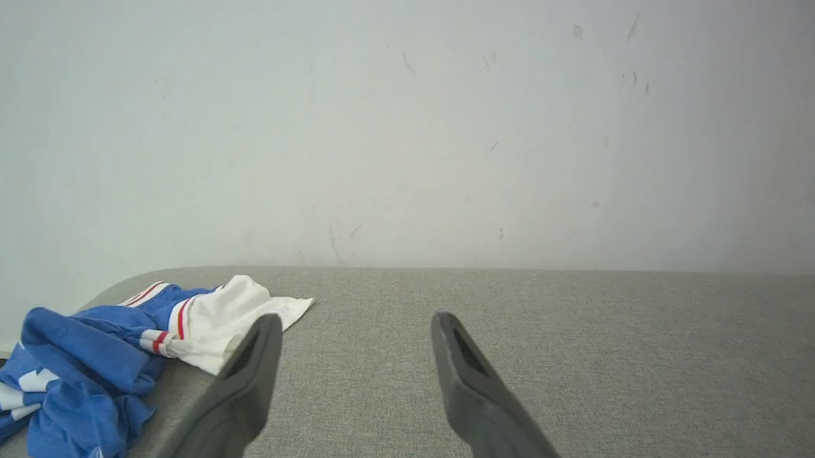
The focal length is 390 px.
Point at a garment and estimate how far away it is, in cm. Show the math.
Location: (78, 373)
Edges: (27, 314), (134, 442)
Span in pixels = sqrt((134 - 27)^2 + (442 - 314)^2) = 167 px
Real span: about 10.9 cm
Distance from the camera = focal length * real span / span in pixels = 390 * 10.9 / 167 = 25.5 cm
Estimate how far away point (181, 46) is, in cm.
51.2
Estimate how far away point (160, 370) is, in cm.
31.4
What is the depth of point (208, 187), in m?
0.617
